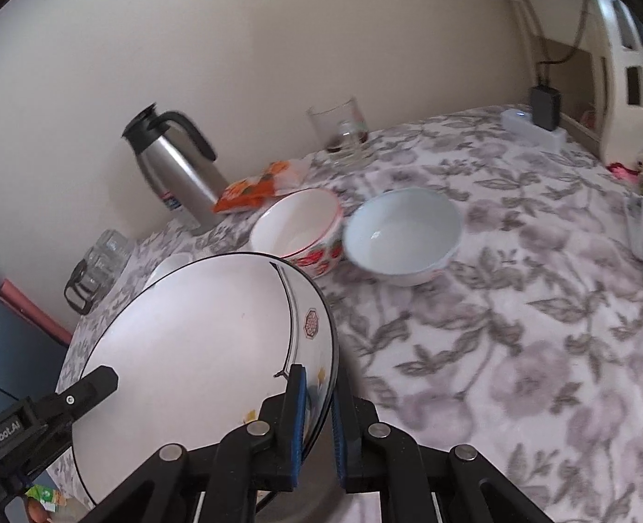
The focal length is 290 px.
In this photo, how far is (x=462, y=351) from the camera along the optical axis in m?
0.21

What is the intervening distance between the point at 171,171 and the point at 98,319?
43.5 cm

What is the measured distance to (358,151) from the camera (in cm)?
42.8

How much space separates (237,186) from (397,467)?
20.25 inches

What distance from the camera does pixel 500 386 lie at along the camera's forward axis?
0.17 metres

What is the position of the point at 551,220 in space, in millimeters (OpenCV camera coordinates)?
(258, -56, 241)

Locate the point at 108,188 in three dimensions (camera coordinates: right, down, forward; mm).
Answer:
(-578, -225, 607)

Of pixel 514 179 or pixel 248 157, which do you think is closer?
pixel 514 179

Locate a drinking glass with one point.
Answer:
(341, 127)

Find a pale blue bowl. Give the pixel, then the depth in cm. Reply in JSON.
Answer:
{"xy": [402, 236], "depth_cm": 28.5}

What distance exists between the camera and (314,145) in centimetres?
57.5

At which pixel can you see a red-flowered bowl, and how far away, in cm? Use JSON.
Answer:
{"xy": [297, 234], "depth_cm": 37.0}

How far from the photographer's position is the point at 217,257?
7.27 inches

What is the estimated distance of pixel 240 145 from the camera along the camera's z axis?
57.0cm

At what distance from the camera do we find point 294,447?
2.64 inches

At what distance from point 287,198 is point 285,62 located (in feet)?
1.06

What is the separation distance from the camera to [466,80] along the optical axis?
441mm

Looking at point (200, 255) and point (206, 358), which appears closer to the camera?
point (206, 358)

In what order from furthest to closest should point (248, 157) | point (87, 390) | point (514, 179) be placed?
point (248, 157) → point (514, 179) → point (87, 390)

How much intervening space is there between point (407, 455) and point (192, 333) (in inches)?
6.43
